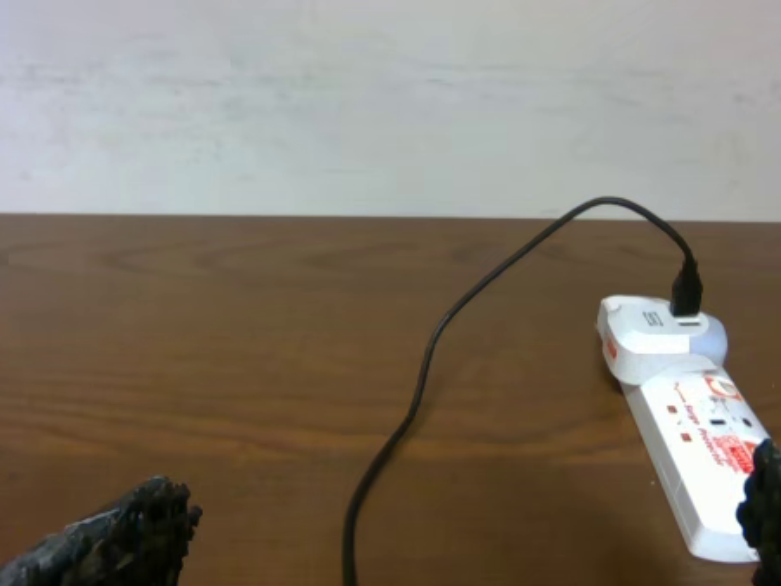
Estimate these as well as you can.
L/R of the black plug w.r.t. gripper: right
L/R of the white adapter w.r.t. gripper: right
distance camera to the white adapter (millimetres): 307
